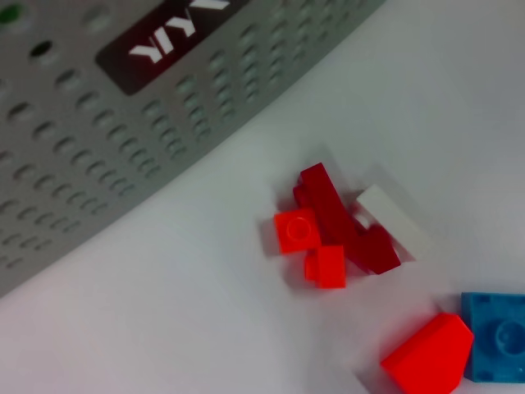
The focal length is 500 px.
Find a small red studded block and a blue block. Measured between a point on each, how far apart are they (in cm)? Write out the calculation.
Small red studded block: pixel (296, 226), depth ≈ 18.6 cm
Blue block: pixel (495, 316), depth ≈ 18.3 cm
Offset in the image plane ≈ 7.9 cm
Depth offset = 18.6 - 18.3 = 0.3 cm
Total distance = √(offset in the image plane² + depth offset²) = √(7.9² + 0.3²) = 7.9 cm
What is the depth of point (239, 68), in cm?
13.8
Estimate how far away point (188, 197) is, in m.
0.198
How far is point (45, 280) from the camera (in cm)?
19.3
